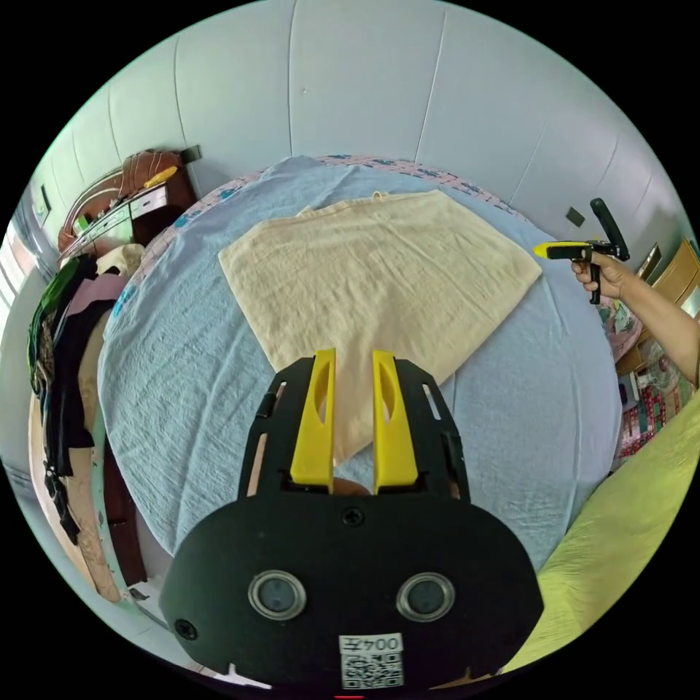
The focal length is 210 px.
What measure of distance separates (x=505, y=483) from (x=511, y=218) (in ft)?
2.68

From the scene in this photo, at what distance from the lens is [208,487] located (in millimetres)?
164

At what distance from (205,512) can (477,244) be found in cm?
63.2

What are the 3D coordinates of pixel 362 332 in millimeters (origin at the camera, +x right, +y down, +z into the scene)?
(11, -28, 239)

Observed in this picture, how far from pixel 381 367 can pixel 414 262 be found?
0.874ft

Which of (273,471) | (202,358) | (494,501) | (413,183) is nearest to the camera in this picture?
(273,471)

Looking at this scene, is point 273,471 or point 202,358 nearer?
point 273,471

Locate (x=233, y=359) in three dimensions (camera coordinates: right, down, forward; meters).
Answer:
(-0.147, 0.004, 0.228)

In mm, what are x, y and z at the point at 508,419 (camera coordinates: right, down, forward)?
(205, 84, 217)

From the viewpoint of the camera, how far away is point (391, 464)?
64 mm

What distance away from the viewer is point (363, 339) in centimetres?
23.5

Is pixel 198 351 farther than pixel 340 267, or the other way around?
pixel 340 267

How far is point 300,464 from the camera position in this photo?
0.06 metres

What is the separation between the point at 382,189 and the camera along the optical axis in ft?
1.49

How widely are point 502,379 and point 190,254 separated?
0.58 m

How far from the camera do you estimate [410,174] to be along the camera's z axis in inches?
22.04

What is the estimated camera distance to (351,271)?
283mm

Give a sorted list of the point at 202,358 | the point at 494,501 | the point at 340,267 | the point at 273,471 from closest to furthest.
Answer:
1. the point at 273,471
2. the point at 494,501
3. the point at 202,358
4. the point at 340,267

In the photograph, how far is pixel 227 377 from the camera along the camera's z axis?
21.8cm

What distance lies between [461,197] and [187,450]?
35.16 inches

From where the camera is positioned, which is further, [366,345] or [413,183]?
[413,183]

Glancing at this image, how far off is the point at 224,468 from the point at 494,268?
0.53m

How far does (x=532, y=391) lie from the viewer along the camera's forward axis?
0.772 ft
